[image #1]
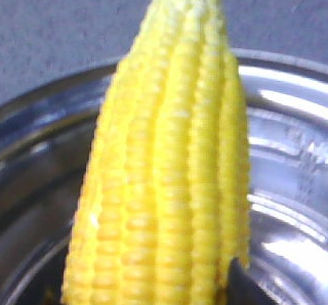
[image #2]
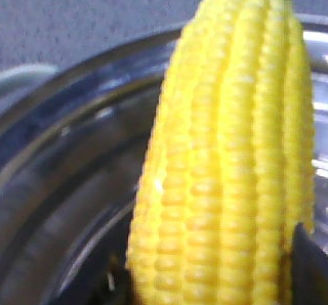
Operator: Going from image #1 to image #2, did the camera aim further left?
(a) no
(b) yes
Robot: b
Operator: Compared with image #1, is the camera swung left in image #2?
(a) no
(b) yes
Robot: b
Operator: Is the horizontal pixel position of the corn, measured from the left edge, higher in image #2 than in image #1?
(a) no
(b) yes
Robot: b
